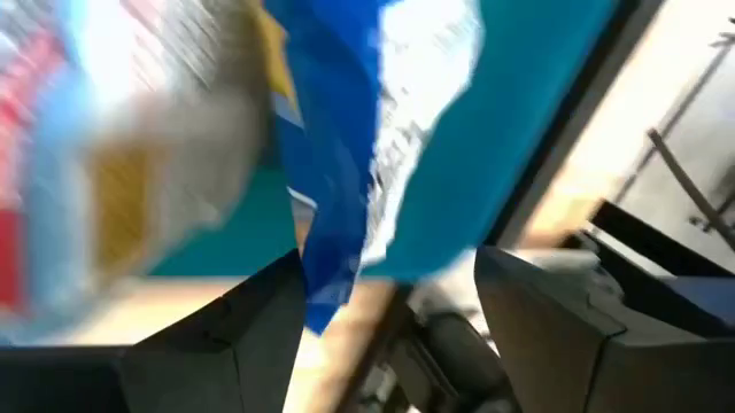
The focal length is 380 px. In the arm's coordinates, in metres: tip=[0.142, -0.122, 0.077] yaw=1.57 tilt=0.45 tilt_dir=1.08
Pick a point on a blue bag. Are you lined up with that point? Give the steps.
Blue bag: pixel (335, 139)
Spot straight below the gripper: (316, 155)
Gap right in the image ≈ -0.018 m, after correcting for the viewing angle (in raw pixels, the point is right of the landing spot)
Gap up in the image ≈ 0.043 m
Image right, in the arm's axes = (cos(yaw), sin(yaw)) = (cos(1.57), sin(1.57)) = (0.001, 1.000)
Image up, in the arm's axes = (-sin(yaw), cos(yaw)) = (-1.000, 0.001)
Move = gap right × image right + gap up × image up = -0.018 × (0.001, 1.000) + 0.043 × (-1.000, 0.001) = (-0.043, -0.018) m
New position = tip + move = (0.142, -0.122) + (-0.043, -0.018) = (0.099, -0.140) m
Length of the move = √((-0.043)² + (-0.018)²) = 0.047 m
Lined up (within 0.02 m)? 0.047 ≥ 0.02, so no
